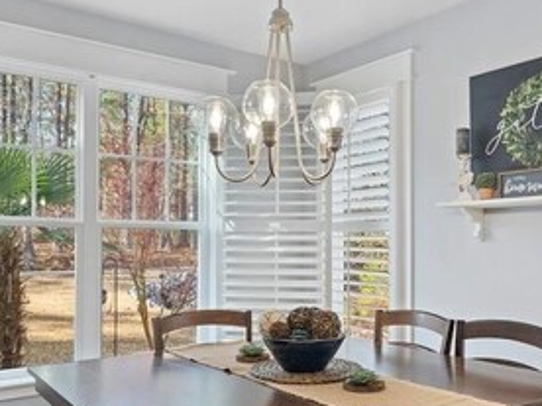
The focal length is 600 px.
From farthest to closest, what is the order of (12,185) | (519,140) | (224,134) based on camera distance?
(12,185), (519,140), (224,134)

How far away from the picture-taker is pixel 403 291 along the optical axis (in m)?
3.50

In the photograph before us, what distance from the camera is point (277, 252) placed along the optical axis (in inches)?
159

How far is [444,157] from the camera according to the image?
3.30 meters

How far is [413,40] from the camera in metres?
3.56

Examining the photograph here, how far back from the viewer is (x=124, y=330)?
377 centimetres

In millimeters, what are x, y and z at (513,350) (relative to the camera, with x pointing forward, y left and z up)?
(2814, -1209, -732)

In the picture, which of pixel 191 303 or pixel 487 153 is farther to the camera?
pixel 191 303

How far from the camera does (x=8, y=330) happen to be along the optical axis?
3481 mm

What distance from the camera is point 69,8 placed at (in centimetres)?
364

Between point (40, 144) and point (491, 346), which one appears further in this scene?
point (40, 144)

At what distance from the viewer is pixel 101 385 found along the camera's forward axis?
6.28ft

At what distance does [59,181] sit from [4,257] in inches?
20.1

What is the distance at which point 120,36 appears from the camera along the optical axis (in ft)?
12.5

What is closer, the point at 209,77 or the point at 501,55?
the point at 501,55

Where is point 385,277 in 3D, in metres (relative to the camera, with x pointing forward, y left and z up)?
(3.62, -0.72, -0.46)

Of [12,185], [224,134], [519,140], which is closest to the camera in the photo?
[224,134]

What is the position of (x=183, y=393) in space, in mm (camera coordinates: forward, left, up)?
(1794, 252, -570)

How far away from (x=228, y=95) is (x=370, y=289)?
5.23ft

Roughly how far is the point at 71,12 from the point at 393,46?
1853 millimetres

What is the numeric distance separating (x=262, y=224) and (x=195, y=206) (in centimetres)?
45

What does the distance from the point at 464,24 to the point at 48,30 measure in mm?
2263

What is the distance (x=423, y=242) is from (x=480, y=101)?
849mm
